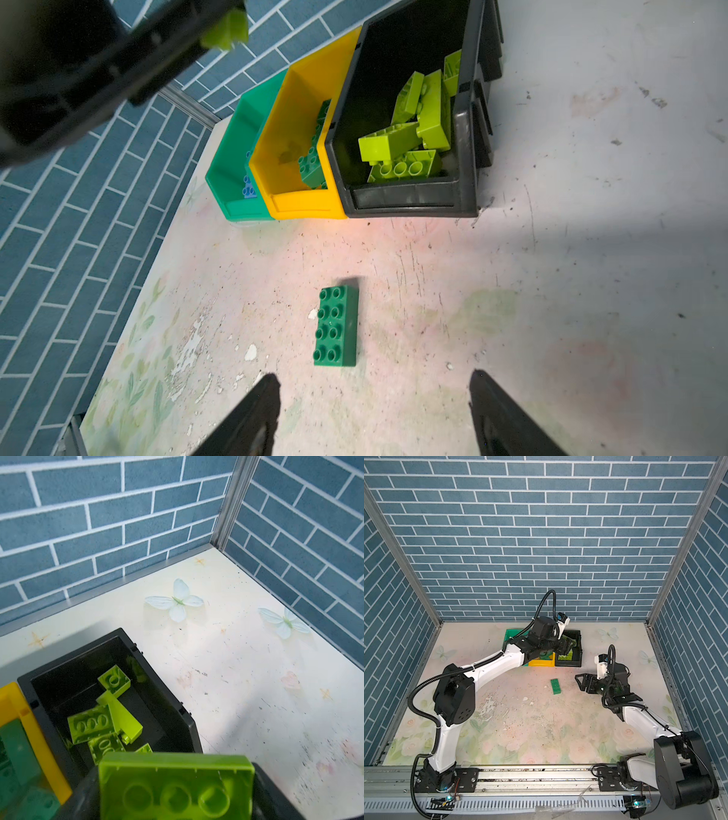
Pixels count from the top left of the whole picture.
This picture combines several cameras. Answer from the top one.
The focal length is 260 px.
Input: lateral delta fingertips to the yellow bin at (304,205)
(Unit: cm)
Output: Looks like 7 centimetres left.
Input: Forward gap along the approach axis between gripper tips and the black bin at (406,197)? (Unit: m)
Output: 0.14 metres.
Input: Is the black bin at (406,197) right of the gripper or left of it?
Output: For the black bin at (406,197), it's right.
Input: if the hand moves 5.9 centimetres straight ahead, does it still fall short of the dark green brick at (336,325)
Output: yes
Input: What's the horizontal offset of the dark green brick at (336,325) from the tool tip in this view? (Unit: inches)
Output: From here, 1 inch left.
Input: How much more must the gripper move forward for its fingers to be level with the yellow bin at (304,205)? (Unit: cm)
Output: Roughly 21 centimetres ahead of the tips.
